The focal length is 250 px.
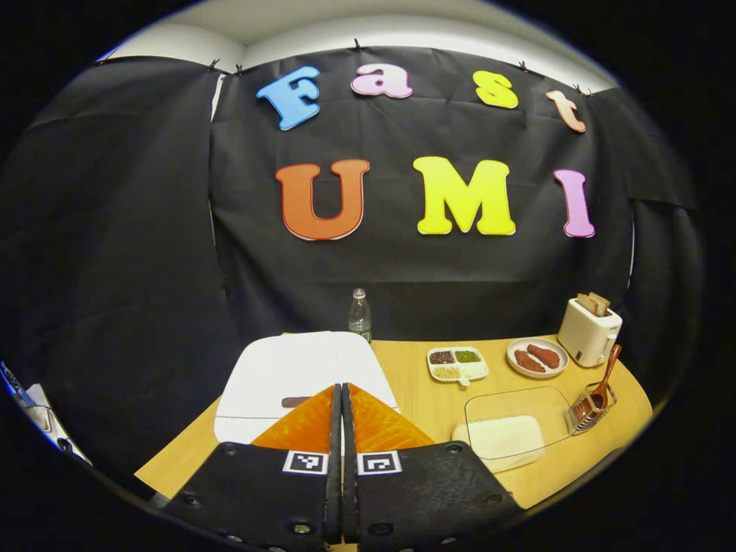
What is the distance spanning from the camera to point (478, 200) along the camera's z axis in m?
0.692

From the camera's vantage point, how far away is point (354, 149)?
27.28 inches

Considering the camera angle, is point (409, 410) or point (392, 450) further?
point (409, 410)

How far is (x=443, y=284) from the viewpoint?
0.768 metres

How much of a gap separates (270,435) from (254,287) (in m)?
0.845

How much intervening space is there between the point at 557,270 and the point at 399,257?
1.982 feet

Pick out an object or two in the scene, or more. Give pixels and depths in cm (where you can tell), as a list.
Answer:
- pale wooden worktop (414,399): 46.3 cm
- closed white rice cooker (291,372)

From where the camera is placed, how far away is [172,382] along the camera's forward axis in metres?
0.555

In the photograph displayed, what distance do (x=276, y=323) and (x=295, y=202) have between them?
0.507 m

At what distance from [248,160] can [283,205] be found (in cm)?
24.8

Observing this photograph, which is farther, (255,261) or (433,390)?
(255,261)

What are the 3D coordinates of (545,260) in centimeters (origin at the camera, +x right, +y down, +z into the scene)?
(63.0, -6.6, 69.9)

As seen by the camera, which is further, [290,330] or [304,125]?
[290,330]

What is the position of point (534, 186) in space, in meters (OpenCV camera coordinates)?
(0.576, -0.347, 0.642)

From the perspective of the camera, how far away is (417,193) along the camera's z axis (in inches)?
27.97

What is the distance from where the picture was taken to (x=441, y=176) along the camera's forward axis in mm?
688

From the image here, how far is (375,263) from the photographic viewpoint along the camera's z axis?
77.3 cm

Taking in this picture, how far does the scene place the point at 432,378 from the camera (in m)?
0.533
